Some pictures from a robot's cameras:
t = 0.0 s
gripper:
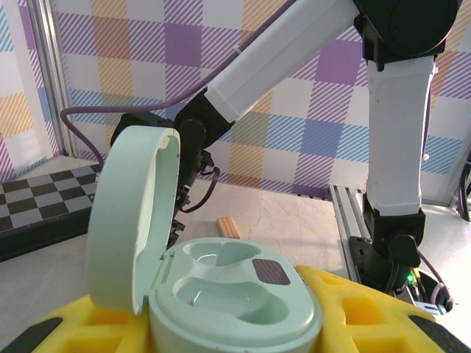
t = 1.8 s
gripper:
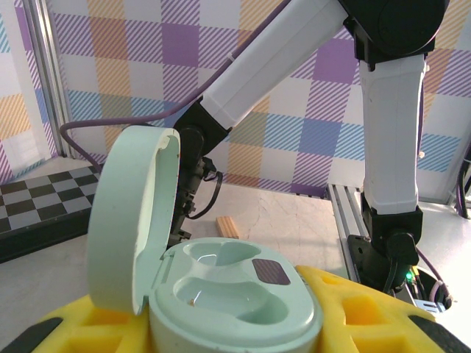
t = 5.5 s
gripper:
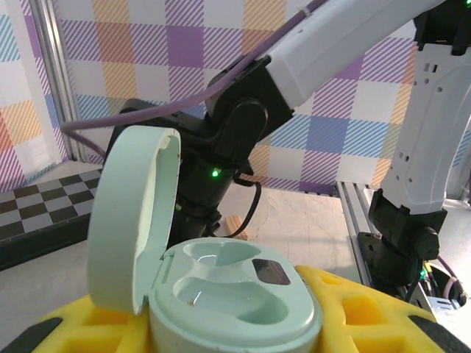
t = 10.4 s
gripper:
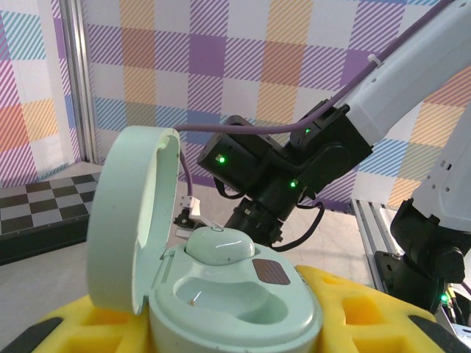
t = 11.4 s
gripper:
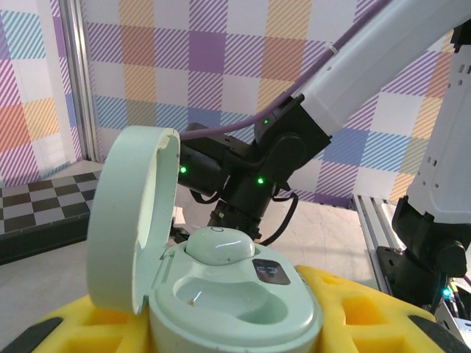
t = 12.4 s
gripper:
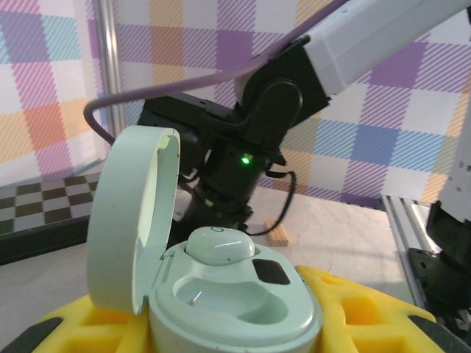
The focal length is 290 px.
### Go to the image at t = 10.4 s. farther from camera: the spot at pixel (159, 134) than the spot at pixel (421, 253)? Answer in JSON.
{"result": false}

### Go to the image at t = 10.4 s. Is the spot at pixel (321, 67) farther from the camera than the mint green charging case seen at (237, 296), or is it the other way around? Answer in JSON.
{"result": "spot at pixel (321, 67)"}

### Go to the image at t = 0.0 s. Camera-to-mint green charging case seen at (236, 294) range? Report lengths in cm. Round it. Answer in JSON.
{"result_cm": 7}

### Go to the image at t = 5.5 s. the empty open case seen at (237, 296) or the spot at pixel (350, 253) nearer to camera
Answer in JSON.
{"result": "empty open case seen at (237, 296)"}

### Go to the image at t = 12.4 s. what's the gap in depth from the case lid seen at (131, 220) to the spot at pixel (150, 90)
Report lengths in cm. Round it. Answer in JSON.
{"result_cm": 18}

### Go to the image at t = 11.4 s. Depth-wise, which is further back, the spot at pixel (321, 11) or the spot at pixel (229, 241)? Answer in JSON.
{"result": "spot at pixel (321, 11)"}

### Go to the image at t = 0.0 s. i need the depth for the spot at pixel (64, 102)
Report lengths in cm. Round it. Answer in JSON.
{"result_cm": 76}

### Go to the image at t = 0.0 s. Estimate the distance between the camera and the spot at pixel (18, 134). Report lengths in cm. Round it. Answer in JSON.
{"result_cm": 68}

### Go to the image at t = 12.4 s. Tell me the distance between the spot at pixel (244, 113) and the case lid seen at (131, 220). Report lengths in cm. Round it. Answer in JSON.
{"result_cm": 20}

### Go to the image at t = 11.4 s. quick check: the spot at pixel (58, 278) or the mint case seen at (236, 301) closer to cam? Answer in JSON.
{"result": "mint case seen at (236, 301)"}

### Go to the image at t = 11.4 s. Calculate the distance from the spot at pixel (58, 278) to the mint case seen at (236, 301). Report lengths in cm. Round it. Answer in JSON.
{"result_cm": 44}

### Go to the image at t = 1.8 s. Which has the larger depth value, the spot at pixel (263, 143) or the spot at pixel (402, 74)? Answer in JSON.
{"result": "spot at pixel (263, 143)"}

